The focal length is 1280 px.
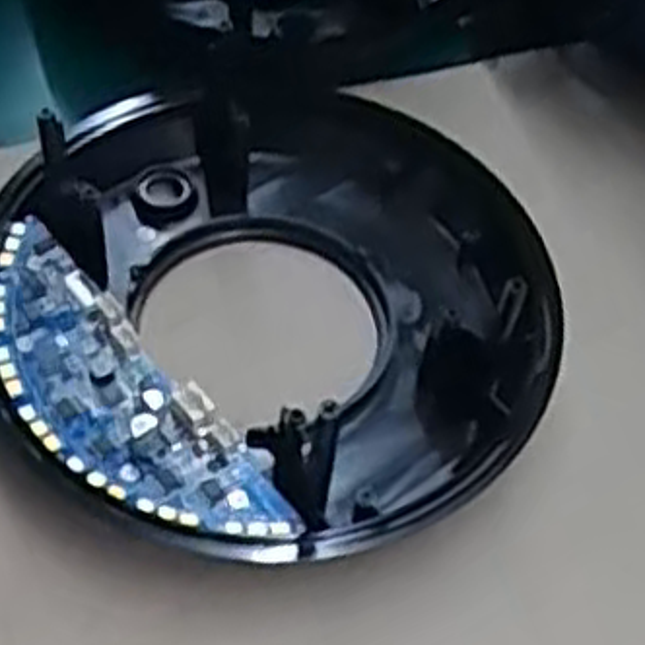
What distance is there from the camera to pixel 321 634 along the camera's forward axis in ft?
0.813

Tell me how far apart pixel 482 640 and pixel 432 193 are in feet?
0.371

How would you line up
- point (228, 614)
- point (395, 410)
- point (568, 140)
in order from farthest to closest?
point (568, 140)
point (395, 410)
point (228, 614)

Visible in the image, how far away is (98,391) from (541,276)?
104 millimetres

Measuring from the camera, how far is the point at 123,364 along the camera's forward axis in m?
0.273

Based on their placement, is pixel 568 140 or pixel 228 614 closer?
pixel 228 614

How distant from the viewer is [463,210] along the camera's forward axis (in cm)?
30.6

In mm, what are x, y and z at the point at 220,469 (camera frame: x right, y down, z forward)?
(-21, 30, 260)

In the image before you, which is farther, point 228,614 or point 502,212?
point 502,212

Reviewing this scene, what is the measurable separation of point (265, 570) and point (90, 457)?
43 millimetres

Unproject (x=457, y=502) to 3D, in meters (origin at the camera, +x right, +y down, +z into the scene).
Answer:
(0.027, 0.036, 0.260)

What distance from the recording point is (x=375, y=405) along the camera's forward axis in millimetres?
287

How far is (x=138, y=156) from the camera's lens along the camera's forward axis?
32.2cm

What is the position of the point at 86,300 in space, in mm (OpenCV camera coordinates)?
(-53, -5, 285)

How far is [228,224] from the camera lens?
1.019 feet

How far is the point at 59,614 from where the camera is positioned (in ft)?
0.813

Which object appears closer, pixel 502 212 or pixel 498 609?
pixel 498 609

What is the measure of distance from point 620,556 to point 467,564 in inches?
1.27

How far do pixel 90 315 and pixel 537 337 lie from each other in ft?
0.322

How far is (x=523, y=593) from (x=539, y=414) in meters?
0.038

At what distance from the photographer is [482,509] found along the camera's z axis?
0.260 meters

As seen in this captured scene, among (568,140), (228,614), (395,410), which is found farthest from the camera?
(568,140)

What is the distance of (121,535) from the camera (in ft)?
0.823
